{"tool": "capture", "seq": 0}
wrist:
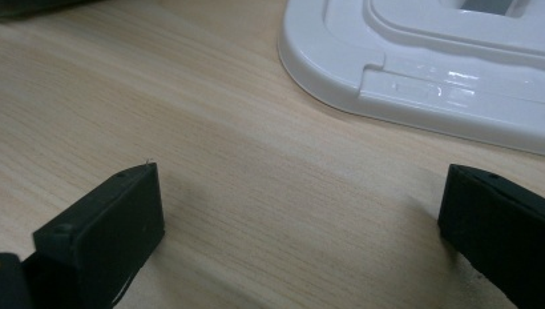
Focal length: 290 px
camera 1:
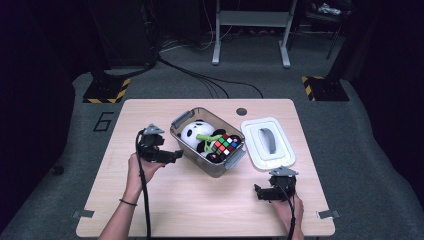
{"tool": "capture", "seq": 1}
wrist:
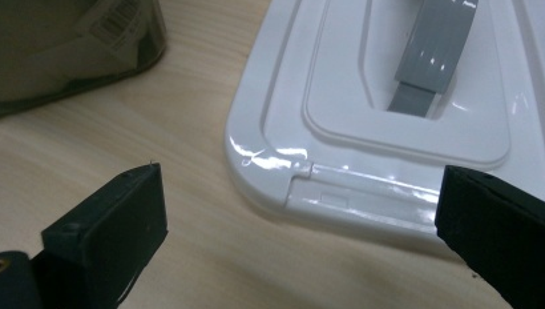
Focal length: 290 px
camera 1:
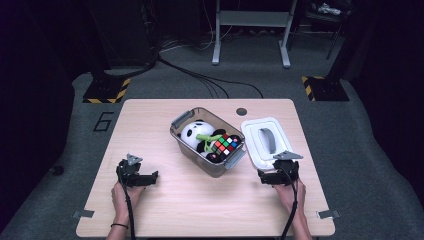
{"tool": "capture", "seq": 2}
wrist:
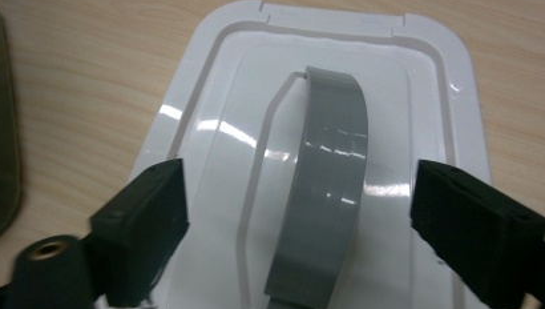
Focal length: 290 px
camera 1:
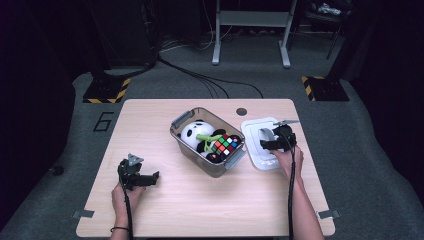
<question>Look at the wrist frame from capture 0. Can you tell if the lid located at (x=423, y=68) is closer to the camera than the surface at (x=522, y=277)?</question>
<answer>no</answer>
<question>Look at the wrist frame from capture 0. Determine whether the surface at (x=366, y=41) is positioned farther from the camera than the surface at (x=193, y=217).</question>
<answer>yes</answer>
